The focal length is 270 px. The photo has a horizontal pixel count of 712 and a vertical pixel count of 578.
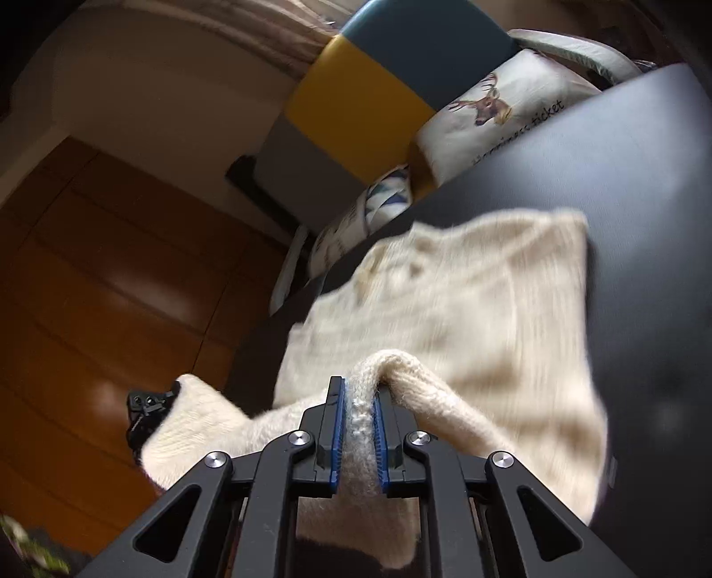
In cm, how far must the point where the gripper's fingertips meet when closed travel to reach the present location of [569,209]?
22.9

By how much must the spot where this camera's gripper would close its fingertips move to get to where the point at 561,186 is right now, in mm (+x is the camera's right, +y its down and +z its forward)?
(197, -154, 59)

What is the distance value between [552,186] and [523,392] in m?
0.20

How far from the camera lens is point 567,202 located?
7.03 inches

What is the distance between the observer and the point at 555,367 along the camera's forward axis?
13.4cm

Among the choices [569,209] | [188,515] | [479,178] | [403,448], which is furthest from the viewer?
[479,178]

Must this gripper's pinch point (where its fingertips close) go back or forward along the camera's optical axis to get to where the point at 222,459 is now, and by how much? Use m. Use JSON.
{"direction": "back", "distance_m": 0.066}

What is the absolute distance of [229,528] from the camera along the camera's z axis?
4.9cm

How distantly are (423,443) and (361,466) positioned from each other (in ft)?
0.12

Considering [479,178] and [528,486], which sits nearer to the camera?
[528,486]

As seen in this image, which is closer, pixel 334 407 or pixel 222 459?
pixel 222 459

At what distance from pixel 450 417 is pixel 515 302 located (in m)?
0.12

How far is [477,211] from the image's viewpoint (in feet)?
0.93

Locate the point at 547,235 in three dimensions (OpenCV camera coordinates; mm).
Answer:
(160, -61, 182)

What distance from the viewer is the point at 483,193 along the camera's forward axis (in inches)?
11.19

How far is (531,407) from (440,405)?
7.9 centimetres

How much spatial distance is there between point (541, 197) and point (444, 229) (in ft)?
0.44

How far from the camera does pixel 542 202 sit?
0.669 feet

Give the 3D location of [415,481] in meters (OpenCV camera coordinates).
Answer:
(0.017, 0.048, 0.064)

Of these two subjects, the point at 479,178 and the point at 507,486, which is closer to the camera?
the point at 507,486

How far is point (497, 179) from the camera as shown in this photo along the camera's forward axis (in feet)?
0.89

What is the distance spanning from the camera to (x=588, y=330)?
0.13 metres

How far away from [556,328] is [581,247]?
0.241 ft

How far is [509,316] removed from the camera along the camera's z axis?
17.7 centimetres

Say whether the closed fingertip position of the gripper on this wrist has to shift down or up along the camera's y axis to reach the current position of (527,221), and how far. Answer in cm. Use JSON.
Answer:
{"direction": "up", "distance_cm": 11.3}

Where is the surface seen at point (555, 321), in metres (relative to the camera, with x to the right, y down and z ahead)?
(0.134, 0.008, 0.148)

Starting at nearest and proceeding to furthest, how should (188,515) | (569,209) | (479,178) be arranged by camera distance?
(188,515) → (569,209) → (479,178)
